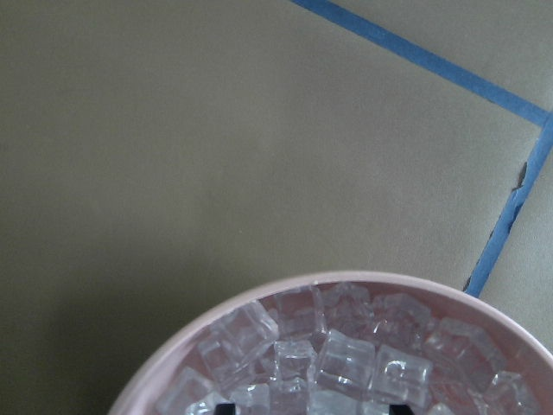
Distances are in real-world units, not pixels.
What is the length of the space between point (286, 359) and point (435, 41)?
0.20 m

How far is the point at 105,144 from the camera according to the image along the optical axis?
23.6 centimetres

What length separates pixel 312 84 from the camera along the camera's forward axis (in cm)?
23.7

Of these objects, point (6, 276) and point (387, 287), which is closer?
point (387, 287)

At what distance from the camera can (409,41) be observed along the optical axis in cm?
23.8

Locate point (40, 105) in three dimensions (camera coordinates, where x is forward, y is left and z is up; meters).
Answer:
(0.234, 0.140, 0.059)

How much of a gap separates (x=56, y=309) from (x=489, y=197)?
269 mm

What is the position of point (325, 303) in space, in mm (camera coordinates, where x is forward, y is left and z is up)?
(194, -23, -47)

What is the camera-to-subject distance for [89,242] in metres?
0.24

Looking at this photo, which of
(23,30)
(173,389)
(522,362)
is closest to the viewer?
(522,362)

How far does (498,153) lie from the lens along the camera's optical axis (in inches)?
9.51

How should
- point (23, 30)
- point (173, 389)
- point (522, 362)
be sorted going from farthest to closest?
point (23, 30), point (173, 389), point (522, 362)

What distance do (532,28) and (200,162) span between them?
0.21m

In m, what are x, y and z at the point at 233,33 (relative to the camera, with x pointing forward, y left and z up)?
(0.235, 0.026, 0.102)

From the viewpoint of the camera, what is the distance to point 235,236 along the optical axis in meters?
0.24

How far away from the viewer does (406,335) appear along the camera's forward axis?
18.9cm

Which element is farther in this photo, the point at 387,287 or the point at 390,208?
the point at 390,208

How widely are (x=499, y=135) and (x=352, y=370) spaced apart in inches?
6.47

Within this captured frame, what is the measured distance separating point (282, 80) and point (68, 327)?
19.5 centimetres

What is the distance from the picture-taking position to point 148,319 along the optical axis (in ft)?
0.79

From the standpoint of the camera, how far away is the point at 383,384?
0.611 ft

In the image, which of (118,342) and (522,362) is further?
(118,342)

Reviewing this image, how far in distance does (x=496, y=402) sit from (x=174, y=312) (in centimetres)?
17.3
